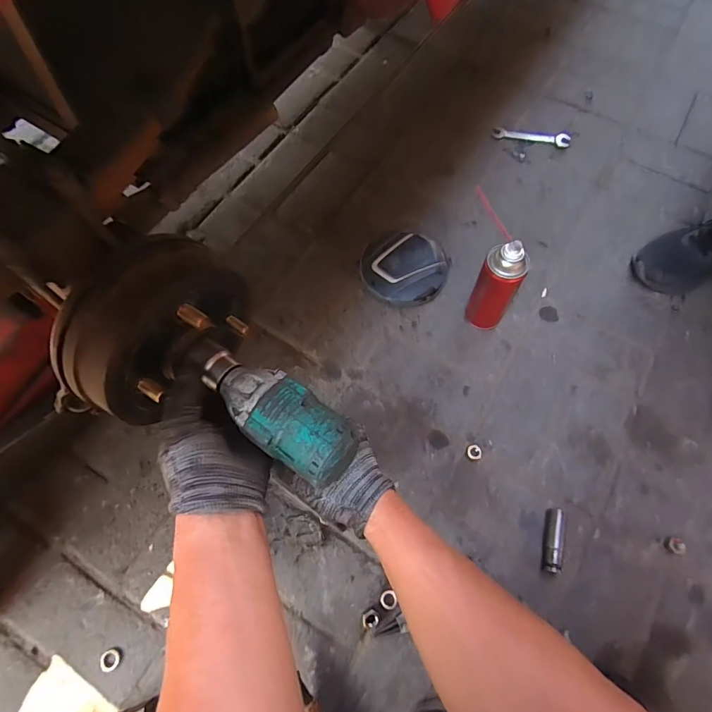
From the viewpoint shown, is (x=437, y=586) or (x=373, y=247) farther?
(x=373, y=247)

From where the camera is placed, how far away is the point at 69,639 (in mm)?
504

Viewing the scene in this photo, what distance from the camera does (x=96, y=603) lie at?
520 millimetres

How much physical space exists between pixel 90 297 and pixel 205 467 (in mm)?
149

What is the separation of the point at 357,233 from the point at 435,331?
23.9 cm

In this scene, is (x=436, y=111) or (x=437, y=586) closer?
(x=437, y=586)

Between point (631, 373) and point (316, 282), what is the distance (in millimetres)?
541

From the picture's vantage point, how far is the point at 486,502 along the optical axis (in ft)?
1.892

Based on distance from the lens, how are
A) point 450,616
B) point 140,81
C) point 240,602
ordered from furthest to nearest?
point 140,81 > point 450,616 > point 240,602

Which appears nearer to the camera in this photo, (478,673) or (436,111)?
(478,673)

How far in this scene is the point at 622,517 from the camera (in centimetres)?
56.9

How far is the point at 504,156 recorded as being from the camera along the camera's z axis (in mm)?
832

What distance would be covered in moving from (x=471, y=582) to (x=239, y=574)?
0.558 ft

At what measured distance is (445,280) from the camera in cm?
71.2

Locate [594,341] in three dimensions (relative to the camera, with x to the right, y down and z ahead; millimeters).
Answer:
(392, -24, 679)

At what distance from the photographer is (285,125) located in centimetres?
84.8

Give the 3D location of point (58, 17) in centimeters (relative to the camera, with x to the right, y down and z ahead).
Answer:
(-23.8, -27.1, 33.1)

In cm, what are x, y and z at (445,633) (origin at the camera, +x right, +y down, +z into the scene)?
(6.6, 20.3, 30.2)

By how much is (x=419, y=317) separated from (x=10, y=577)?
0.665 m

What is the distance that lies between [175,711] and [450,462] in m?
0.443

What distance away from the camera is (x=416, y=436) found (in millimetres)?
613

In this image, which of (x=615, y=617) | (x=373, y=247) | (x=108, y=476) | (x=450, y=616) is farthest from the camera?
(x=373, y=247)

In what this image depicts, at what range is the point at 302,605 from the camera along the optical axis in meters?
0.524
